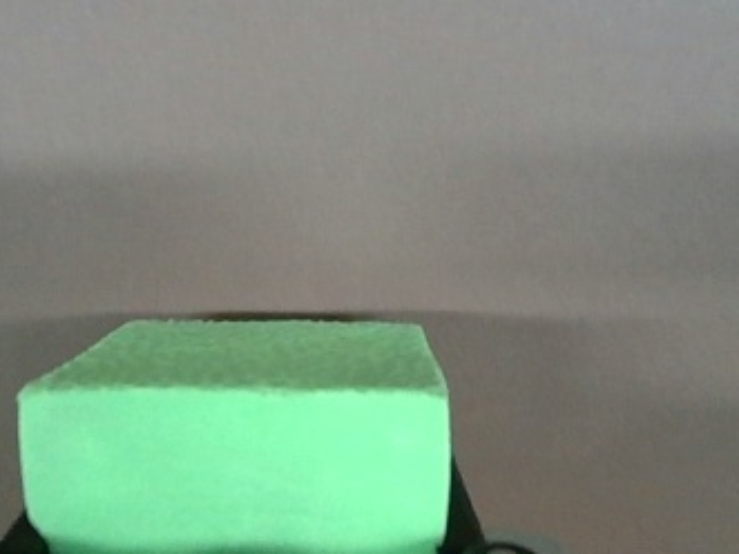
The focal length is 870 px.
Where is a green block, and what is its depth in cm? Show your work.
Location: (237, 481)
Edge pixels: (27, 508), (445, 508)
Size in the image = 445 - 27 = 418 px
Actual size ~ 5.8 cm
Depth = focal length * actual size / size in the image = 870 * 5.8 / 418 = 12.1 cm
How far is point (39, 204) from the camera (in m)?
0.204
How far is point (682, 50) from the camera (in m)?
0.190
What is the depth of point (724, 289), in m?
0.198
